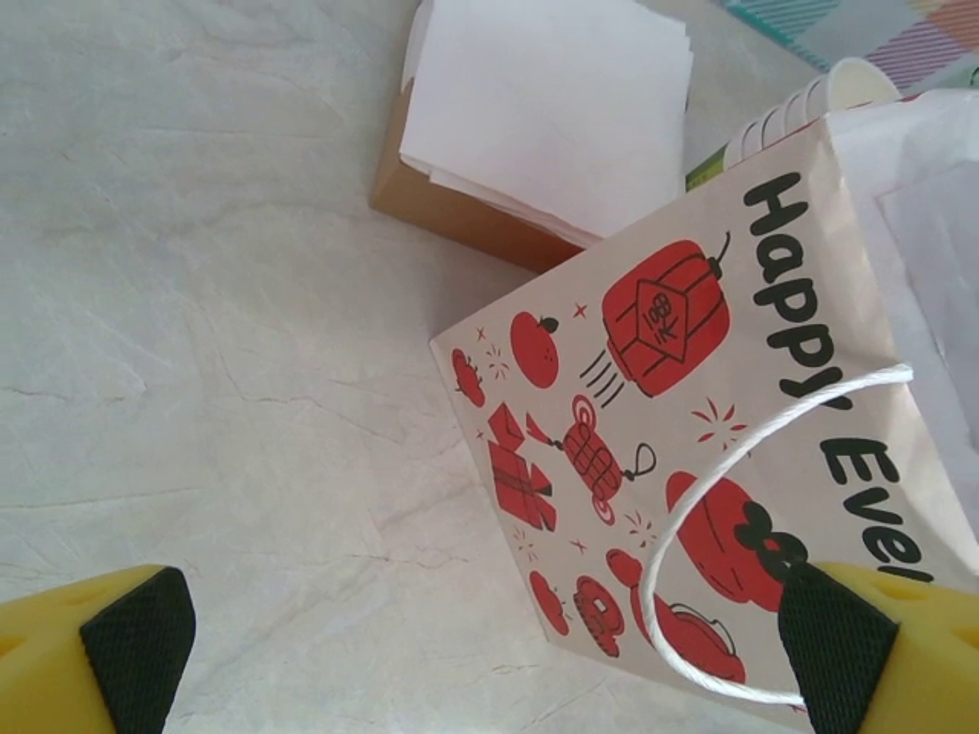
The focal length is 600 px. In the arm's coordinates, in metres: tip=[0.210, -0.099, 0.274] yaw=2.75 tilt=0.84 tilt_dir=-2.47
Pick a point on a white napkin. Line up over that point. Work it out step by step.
White napkin: pixel (548, 103)
Spot straight below the gripper: (247, 549)
Gap right in the image ≈ 0.148 m
Gap up in the image ≈ 0.274 m
Image right, in the arm's axes = (cos(yaw), sin(yaw)) = (cos(2.75), sin(2.75)) = (-0.924, 0.382)
Image up, in the arm's axes = (-sin(yaw), cos(yaw)) = (-0.382, -0.924)
Move = gap right × image right + gap up × image up = 0.148 × (-0.924, 0.382) + 0.274 × (-0.382, -0.924) = (-0.241, -0.197) m
Goal = tip + move = (0.210, -0.099) + (-0.241, -0.197) = (-0.031, -0.296) m
Distance to move = √((-0.241)² + (-0.197)²) = 0.311 m
Lined up before moving (within 0.02 m)? 0.311 ≥ 0.02, so no
